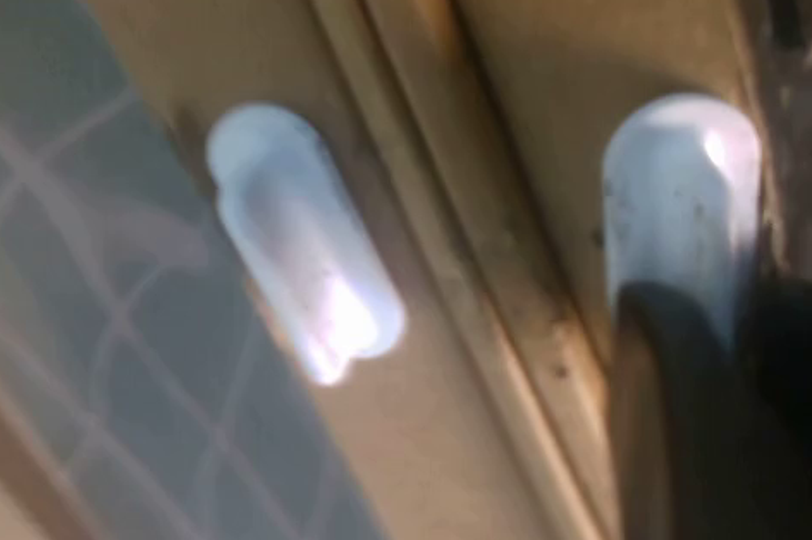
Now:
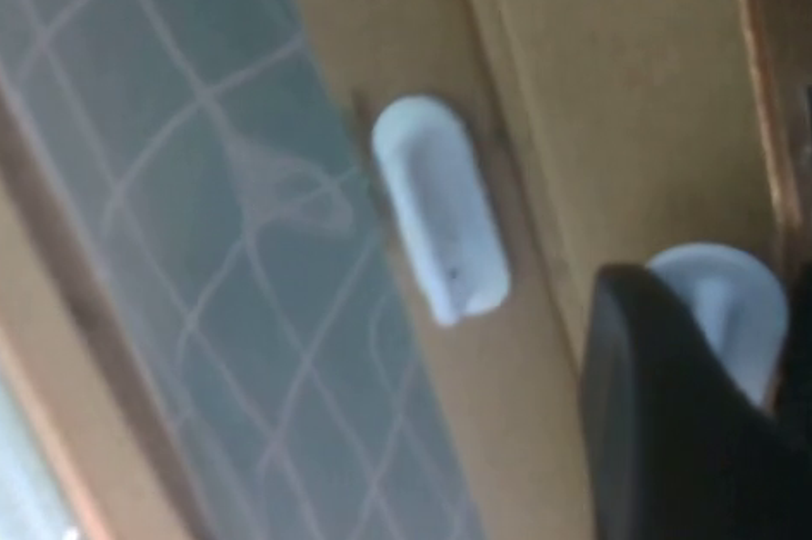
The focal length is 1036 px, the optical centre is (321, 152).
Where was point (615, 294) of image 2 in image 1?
on the gripper
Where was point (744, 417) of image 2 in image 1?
on the gripper
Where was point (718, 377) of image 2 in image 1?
on the gripper
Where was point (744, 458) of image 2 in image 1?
on the gripper
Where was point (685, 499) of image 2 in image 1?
on the gripper
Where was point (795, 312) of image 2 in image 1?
on the gripper
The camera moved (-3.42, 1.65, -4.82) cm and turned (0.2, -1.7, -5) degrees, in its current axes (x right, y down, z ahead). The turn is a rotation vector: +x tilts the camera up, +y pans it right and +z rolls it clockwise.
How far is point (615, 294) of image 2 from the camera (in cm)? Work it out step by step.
Same point in image 1: it moves with the camera, so can't triangulate
Depth ≈ 11.2 cm
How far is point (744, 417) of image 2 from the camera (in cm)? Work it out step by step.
Same point in image 1: it moves with the camera, so can't triangulate
Depth ≈ 8.2 cm
